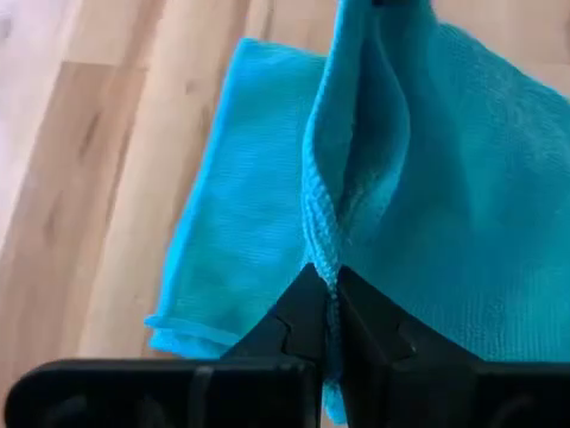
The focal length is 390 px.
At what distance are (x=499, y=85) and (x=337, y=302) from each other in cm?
13.8

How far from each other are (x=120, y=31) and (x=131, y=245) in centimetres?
11.1

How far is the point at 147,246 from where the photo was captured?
0.168 metres

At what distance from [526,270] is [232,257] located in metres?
0.120

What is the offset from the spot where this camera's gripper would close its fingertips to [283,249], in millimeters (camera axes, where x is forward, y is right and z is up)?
(53, -15, 5)

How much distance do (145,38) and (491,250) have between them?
19.0 cm

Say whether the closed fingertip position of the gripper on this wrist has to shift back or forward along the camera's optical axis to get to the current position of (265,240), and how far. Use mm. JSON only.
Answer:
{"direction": "forward", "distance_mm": 54}

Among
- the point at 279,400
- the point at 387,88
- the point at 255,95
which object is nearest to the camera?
the point at 279,400

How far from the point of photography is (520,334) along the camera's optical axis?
14.4 centimetres

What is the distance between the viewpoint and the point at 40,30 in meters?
0.199

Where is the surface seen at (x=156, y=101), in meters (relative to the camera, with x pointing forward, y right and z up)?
(0.186, -0.062, 0.054)

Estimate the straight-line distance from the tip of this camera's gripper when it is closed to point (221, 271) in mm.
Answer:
66

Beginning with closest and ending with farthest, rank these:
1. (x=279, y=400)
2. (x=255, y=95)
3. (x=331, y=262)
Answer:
(x=279, y=400), (x=331, y=262), (x=255, y=95)

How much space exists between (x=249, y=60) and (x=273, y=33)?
23mm

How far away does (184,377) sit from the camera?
3.4 centimetres

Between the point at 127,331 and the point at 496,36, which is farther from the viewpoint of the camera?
the point at 496,36

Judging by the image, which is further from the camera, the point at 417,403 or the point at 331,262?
the point at 331,262

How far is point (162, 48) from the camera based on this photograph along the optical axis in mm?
194

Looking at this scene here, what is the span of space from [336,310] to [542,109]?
0.149 metres

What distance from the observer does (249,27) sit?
0.642ft

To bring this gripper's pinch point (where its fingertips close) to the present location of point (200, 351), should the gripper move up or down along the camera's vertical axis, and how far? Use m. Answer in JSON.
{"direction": "down", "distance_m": 0.034}

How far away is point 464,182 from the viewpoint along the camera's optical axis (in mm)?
157

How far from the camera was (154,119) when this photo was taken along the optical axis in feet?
0.603

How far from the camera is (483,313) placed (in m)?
0.147

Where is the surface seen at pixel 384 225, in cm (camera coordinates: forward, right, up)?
(15.2, 3.9, -0.4)

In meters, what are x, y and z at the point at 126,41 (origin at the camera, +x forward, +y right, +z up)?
(0.196, -0.080, 0.087)
